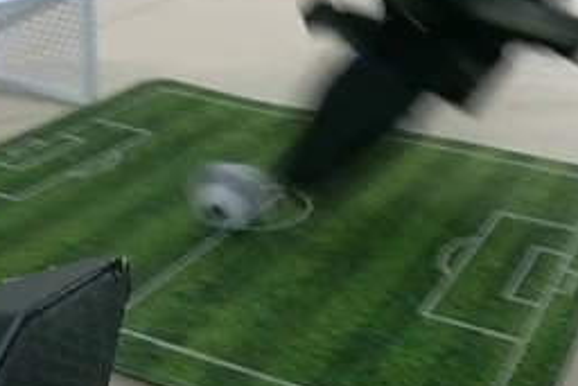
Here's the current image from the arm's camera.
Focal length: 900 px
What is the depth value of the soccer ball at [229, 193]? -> 0.30 m
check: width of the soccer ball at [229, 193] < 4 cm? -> yes
